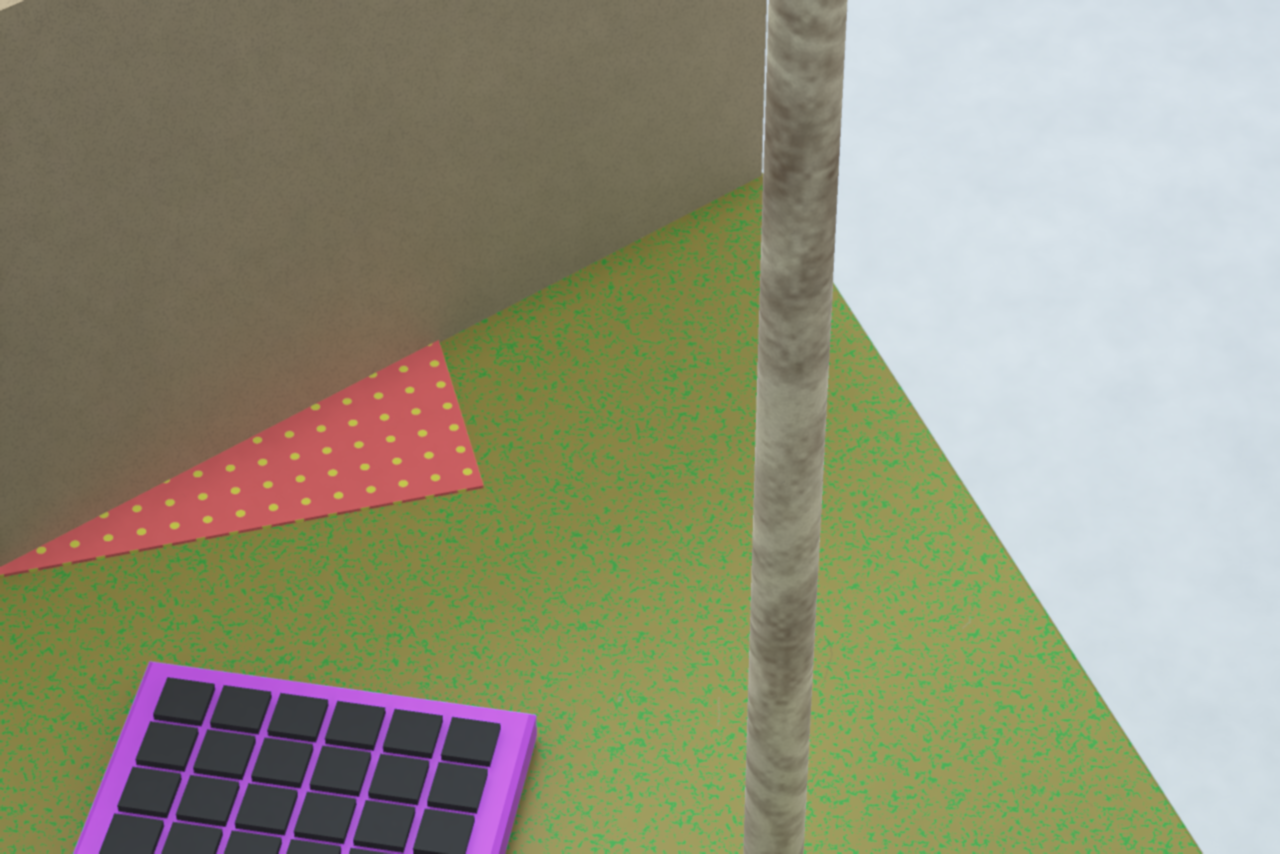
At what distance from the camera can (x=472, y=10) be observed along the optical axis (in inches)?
40.88

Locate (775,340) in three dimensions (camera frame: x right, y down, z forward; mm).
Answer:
(31, -20, 686)

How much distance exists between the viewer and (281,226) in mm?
1038

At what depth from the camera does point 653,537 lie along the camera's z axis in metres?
1.05

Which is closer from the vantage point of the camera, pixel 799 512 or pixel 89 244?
pixel 799 512

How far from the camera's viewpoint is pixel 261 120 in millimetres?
1004

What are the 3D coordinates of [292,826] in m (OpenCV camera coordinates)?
(-0.108, 0.125, 0.948)

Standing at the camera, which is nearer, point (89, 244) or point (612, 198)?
point (89, 244)

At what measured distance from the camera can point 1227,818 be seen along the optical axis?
1.95 metres

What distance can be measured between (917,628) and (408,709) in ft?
0.57

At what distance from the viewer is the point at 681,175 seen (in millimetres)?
1163

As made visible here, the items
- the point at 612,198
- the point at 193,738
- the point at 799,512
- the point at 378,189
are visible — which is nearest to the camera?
the point at 799,512

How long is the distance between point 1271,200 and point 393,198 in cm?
145.1

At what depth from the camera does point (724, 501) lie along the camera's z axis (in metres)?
1.07

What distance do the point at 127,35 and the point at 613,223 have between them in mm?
259

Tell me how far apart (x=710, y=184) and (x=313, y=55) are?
8.79 inches

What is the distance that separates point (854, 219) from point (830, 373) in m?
1.27

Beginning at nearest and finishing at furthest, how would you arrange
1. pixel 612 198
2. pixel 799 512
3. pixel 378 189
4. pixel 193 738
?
pixel 799 512
pixel 193 738
pixel 378 189
pixel 612 198

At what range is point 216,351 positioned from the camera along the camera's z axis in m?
1.05

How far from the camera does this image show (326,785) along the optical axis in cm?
95.6

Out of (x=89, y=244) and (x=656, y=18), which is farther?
(x=656, y=18)

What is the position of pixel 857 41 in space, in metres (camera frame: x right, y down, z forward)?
(0.182, -0.322, 2.541)

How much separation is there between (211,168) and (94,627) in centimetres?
16.1
